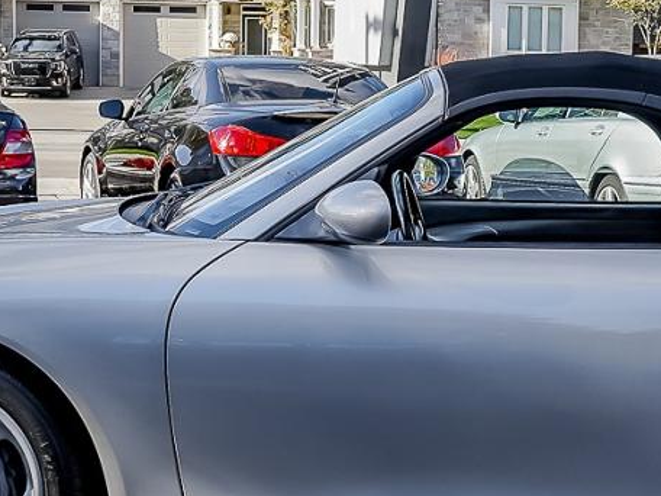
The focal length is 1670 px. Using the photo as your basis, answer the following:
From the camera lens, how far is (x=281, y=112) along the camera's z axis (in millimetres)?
12005

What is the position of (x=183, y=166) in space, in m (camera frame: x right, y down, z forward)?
(-1.05, -0.59, 12.22)

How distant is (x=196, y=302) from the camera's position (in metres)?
3.98

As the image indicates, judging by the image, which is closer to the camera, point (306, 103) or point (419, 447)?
point (419, 447)

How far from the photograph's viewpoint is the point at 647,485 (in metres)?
3.84

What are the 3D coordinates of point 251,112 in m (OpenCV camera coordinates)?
(-0.56, -0.97, 12.04)

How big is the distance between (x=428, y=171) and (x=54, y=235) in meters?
1.15

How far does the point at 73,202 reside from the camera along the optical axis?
5.19 m

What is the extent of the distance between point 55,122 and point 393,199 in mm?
32868

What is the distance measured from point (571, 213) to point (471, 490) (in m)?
1.32

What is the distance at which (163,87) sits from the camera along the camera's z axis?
1409 cm

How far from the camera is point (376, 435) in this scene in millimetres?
3903

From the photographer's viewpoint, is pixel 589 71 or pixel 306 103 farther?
pixel 306 103

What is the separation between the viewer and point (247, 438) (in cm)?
395

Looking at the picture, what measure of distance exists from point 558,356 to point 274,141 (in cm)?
802

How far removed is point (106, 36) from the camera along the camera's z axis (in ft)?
200

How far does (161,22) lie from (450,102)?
57.5 meters

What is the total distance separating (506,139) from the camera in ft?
15.9

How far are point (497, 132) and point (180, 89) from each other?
8.92 metres

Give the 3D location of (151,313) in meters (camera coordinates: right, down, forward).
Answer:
(-0.42, 0.15, 3.99)
